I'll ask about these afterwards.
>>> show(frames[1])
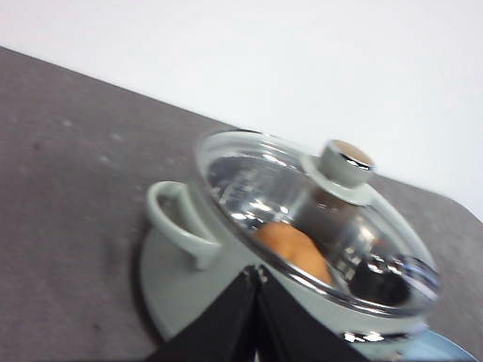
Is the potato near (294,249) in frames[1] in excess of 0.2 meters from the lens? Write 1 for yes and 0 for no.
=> 1
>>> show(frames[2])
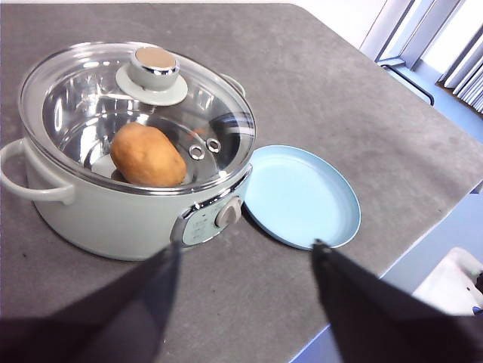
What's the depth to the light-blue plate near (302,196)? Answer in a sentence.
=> The z-distance from the camera to the light-blue plate near (302,196) is 0.541 meters.
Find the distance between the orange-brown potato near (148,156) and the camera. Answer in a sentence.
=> Measured from the camera, the orange-brown potato near (148,156) is 0.369 meters away.
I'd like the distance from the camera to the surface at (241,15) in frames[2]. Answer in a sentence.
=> Looking through the camera, the surface at (241,15) in frames[2] is about 0.978 meters away.
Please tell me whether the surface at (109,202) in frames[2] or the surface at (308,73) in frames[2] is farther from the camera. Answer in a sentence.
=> Comparing the surface at (109,202) in frames[2] with the surface at (308,73) in frames[2], the object at greater depth is the surface at (308,73) in frames[2].
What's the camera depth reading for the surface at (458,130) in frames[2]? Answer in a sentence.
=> The depth of the surface at (458,130) in frames[2] is 0.887 meters.
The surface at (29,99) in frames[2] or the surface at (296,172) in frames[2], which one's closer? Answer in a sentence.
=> Comparing the surface at (296,172) in frames[2] and the surface at (29,99) in frames[2], the smaller distance from the camera belongs to the surface at (29,99) in frames[2].
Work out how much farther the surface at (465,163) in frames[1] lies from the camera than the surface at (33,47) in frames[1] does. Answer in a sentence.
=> Along the optical axis, the surface at (465,163) in frames[1] is offset behind the surface at (33,47) in frames[1] by 0.376 meters.
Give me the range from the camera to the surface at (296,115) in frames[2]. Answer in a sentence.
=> The camera is separated from the surface at (296,115) in frames[2] by 0.705 meters.
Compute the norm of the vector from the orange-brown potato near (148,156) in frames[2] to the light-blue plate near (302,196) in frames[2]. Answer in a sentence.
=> The estimated distance from the light-blue plate near (302,196) in frames[2] to the orange-brown potato near (148,156) in frames[2] is 0.263 meters.
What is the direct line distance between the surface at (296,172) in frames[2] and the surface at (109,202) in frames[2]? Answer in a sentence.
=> A straight line from the surface at (296,172) in frames[2] to the surface at (109,202) in frames[2] would be 0.346 meters long.
